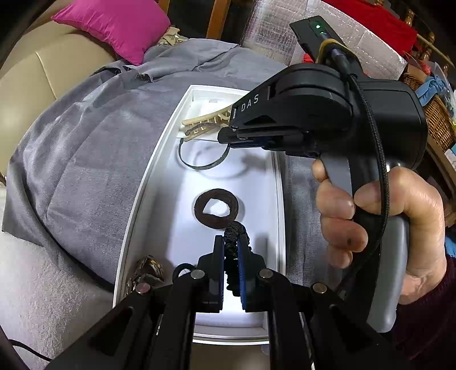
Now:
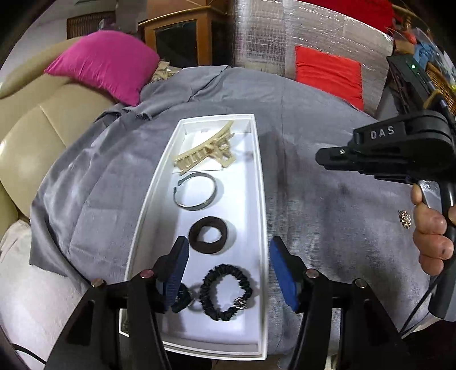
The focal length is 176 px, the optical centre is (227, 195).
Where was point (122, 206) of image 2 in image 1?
[114, 166]
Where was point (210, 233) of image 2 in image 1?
[218, 207]
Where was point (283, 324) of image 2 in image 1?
hidden
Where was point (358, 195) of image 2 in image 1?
hidden
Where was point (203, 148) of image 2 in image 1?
[214, 117]
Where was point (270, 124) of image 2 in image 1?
hidden
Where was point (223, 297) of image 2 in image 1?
hidden
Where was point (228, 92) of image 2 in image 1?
[233, 70]
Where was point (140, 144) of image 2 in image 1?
[139, 104]
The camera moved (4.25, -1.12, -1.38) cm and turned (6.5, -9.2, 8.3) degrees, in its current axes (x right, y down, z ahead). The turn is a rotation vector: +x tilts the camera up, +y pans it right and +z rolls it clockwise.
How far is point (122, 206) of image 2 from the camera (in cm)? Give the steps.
Match in image 1: (114, 166)
Lens distortion: too large to triangulate
Depth ≈ 23.4 cm
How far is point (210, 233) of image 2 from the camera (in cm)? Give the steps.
Match in image 1: (218, 207)
Lens distortion: small
Without the rotation = (218, 207) rotated by (-6.5, 9.2, -8.3) degrees = (250, 227)
Parallax in x = 250 - 210 = 40 px
Pixels from centre = 250 - 227 = 23 px
Depth = (focal length * move right - pixels from centre * move ahead) / parallax = (176 * 4.25 - 23 * (-1.38)) / 40 = (748 - (-31.74)) / 40 = 779.74 / 40 = 19.5 cm
